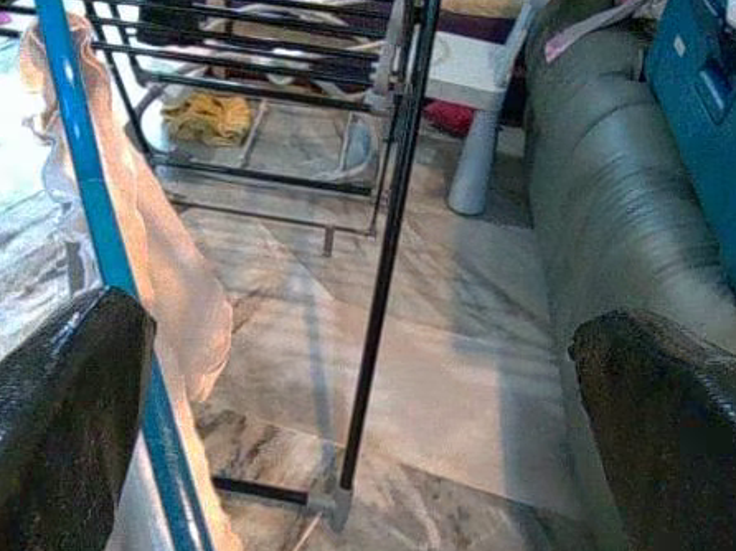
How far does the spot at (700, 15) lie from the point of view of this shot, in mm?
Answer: 893
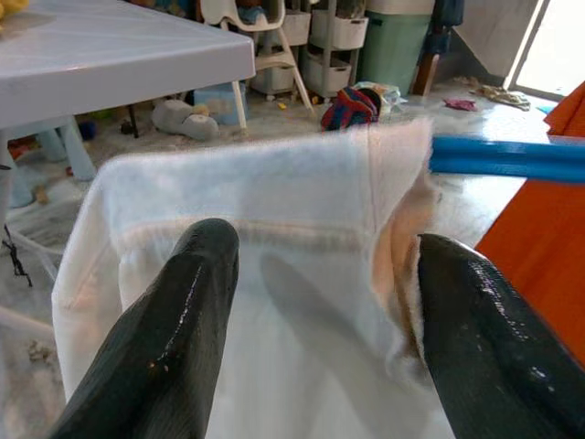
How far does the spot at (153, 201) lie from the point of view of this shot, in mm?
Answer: 123
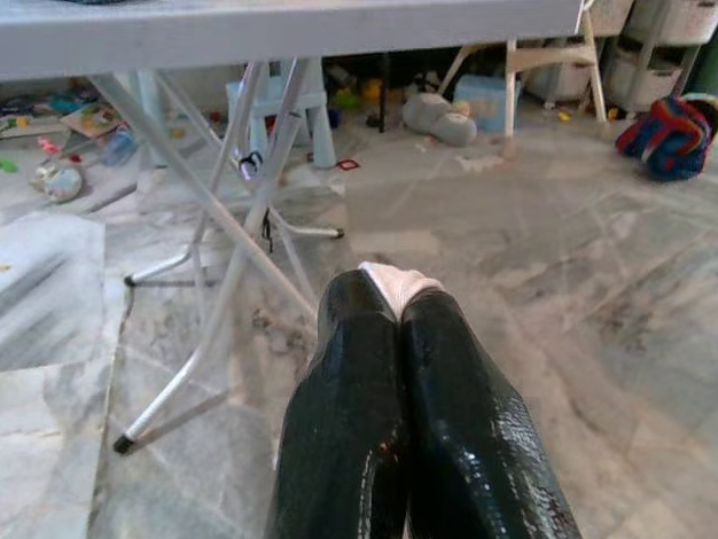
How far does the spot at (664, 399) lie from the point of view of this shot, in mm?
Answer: 984
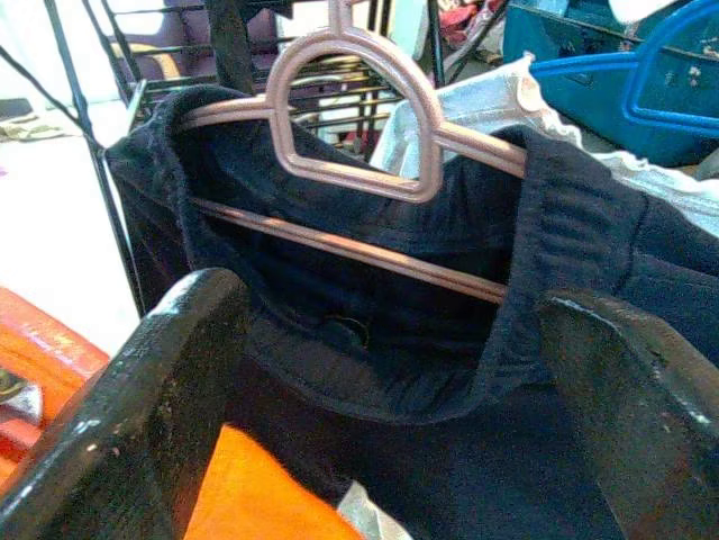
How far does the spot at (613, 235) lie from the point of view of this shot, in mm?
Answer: 159
